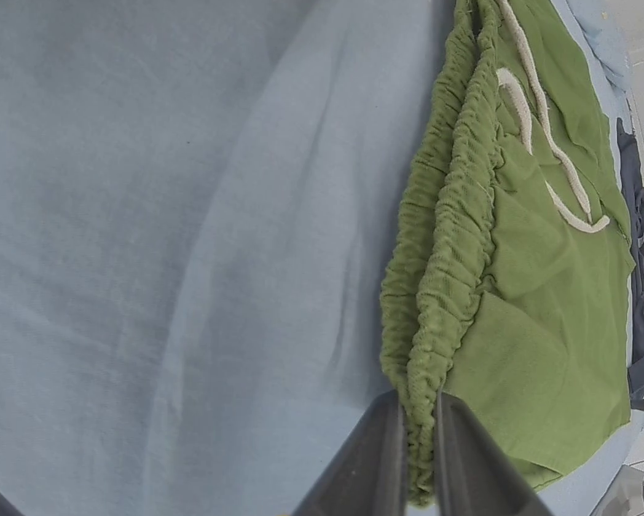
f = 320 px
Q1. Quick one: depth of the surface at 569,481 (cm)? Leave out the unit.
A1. 20.7

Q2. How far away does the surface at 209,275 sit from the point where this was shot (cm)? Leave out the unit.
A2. 8.2

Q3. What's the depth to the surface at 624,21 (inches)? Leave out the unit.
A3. 31.7

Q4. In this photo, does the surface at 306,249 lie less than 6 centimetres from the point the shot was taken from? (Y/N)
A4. N

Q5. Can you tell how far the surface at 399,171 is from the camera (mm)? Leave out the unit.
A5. 118

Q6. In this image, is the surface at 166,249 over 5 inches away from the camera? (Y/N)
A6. N

